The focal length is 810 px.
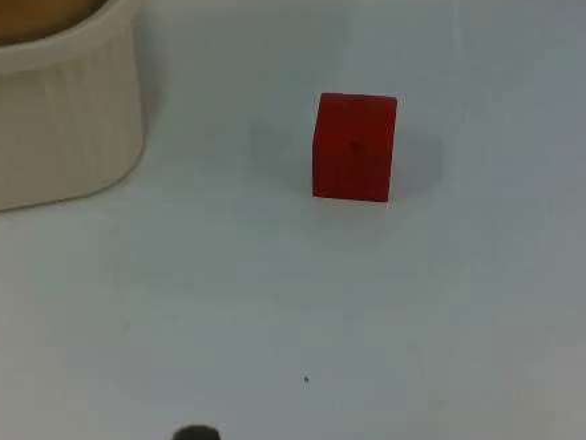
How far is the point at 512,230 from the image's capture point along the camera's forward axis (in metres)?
0.524

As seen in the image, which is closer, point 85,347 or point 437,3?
point 85,347

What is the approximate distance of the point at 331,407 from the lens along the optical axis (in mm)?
437

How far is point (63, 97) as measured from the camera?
47.2 centimetres

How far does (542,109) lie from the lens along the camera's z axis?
0.602 metres

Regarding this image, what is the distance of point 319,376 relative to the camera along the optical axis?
1.476ft

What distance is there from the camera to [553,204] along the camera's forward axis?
1.767ft

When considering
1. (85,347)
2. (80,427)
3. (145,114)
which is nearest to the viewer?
(80,427)

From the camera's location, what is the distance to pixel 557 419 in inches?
16.99

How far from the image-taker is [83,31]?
17.43 inches

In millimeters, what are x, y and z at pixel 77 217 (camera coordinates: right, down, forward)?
(-144, -2, 536)

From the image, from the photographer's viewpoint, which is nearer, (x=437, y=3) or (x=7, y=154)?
(x=7, y=154)

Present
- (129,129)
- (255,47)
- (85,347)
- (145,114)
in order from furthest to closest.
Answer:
(255,47) → (145,114) → (129,129) → (85,347)

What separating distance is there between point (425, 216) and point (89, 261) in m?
0.219

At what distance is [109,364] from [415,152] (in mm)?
259

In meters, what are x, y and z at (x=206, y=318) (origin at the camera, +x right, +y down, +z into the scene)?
(-0.051, 0.059, 0.478)

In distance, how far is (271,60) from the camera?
0.650 meters

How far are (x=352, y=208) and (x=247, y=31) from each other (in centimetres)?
21.6

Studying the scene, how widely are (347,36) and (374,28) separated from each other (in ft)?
0.078

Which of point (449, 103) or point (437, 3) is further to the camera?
point (437, 3)

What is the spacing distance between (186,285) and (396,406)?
148 mm

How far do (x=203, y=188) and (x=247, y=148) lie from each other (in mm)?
49

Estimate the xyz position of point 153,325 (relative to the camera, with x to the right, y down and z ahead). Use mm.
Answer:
(-83, 62, 476)
